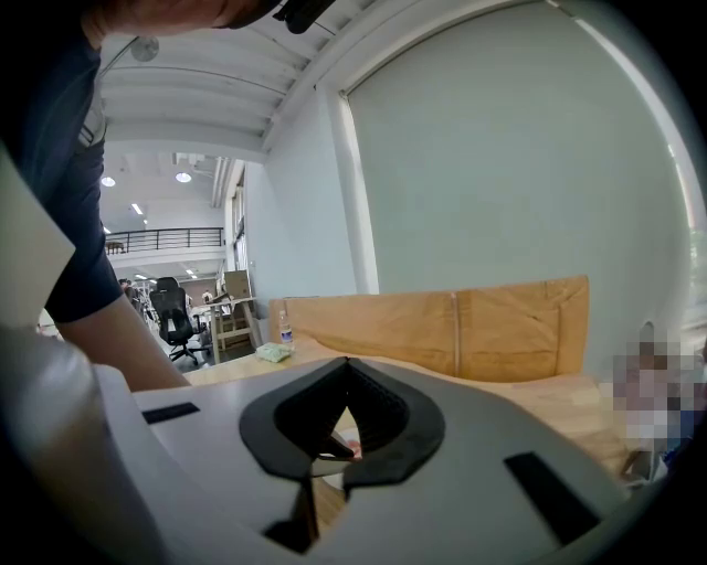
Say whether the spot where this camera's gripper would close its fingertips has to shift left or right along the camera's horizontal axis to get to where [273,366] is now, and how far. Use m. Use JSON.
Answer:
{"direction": "left", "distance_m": 0.378}

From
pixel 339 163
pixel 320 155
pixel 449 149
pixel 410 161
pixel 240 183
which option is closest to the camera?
pixel 449 149

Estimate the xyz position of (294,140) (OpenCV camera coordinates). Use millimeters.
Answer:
(-530, -1249, 1201)

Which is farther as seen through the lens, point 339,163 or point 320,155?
point 320,155

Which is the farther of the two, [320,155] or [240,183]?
[240,183]

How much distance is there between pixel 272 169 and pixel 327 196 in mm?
1242

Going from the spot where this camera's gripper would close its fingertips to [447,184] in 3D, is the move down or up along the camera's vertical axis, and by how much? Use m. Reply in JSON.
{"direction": "up", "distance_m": 0.485}

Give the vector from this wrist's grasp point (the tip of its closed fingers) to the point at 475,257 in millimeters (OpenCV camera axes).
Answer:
(526, -145, 508)

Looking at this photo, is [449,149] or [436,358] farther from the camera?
[449,149]

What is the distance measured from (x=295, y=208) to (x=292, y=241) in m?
0.27

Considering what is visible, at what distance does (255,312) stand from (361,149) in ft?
7.87

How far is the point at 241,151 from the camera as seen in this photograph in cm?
145.1

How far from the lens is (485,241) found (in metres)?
0.58

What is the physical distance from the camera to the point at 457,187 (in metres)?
0.62

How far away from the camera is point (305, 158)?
109.3 cm

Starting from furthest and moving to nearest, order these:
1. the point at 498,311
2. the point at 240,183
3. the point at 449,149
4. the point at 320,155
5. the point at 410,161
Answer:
1. the point at 240,183
2. the point at 320,155
3. the point at 410,161
4. the point at 449,149
5. the point at 498,311

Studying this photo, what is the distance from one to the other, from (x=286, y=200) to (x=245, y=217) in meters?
1.83

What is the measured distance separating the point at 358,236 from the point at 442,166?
0.55 m

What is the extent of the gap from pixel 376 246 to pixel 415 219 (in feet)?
0.89

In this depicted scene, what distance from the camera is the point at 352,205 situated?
2.903ft

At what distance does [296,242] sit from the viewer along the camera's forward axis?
1.26m

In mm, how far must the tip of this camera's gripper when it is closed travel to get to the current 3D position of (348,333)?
764

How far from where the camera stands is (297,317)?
1.20 meters

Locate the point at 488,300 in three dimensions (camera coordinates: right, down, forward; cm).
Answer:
(40.6, 6.4, 41.9)

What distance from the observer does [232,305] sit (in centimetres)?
206.8

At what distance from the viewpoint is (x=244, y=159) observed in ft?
5.18

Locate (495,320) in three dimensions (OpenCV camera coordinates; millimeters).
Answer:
(425, 124, 404)
